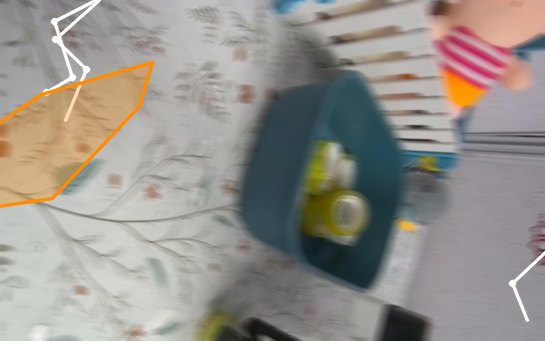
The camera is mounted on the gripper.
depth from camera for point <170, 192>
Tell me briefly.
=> The distance from the camera to point <170, 192> is 9.4 in.
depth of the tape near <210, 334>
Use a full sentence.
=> By my estimate, the tape near <210, 334> is 11.2 in from the camera.
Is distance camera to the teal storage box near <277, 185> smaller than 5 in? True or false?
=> false
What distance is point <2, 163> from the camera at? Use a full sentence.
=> In this image, the depth of point <2, 163> is roughly 5.4 in.
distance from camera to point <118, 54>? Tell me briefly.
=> The picture puts point <118, 54> at a depth of 7.4 in.
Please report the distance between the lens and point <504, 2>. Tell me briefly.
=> The camera is separated from point <504, 2> by 15.6 in.
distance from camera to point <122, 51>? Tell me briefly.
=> The range from the camera to point <122, 51> is 7.5 in.
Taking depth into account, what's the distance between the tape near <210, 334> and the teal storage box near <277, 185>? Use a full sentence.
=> The Euclidean distance from the tape near <210, 334> to the teal storage box near <277, 185> measures 5.6 in.
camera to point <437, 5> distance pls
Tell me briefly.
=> From the lens, point <437, 5> is about 17.0 in away.
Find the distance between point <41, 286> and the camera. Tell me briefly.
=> Point <41, 286> has a depth from the camera of 6.3 in.
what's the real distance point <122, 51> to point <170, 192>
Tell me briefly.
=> The distance from point <122, 51> to point <170, 192> is 4.0 in.
